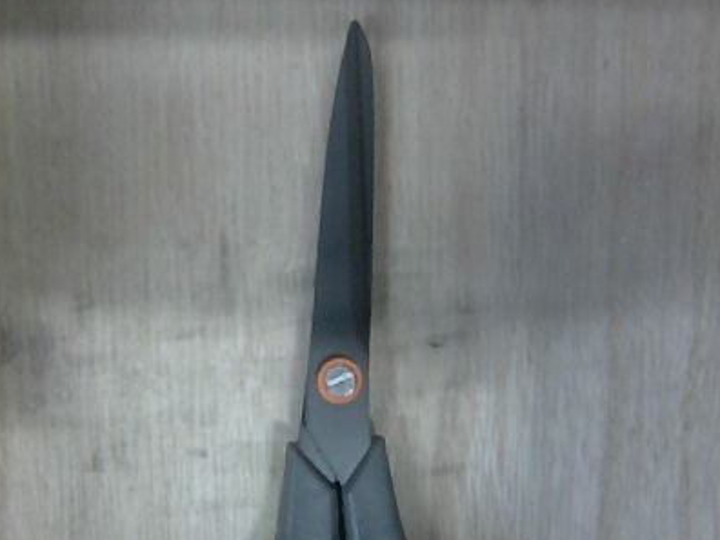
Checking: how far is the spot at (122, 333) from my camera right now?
7.6 inches or so.

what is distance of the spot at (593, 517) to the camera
It's 8.4 inches away.

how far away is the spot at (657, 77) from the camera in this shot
It's roughly 8.1 inches from the lens.

